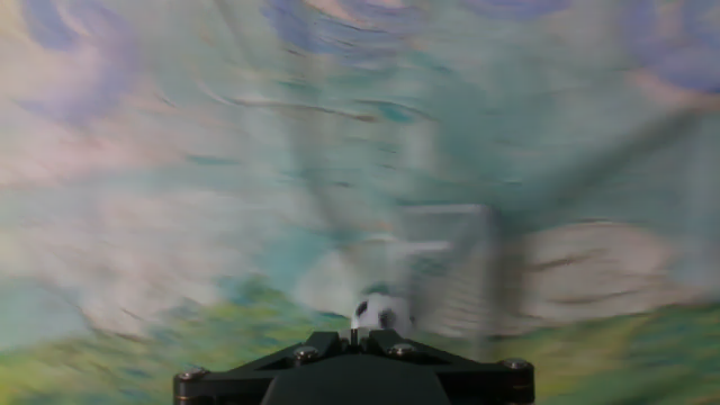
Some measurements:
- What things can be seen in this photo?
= A black gripper, a small black and white ball, a pale goal-like frame and a colorful painted-looking cloth are in view.
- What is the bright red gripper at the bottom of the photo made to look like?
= The gripper at the bottom is black, not bright red.
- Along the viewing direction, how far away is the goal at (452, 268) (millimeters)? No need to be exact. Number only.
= 287
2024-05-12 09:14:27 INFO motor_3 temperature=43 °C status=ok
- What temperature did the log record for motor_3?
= 43 °C
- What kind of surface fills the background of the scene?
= A multicolored, wrinkled cloth
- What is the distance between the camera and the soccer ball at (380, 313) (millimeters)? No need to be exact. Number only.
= 280
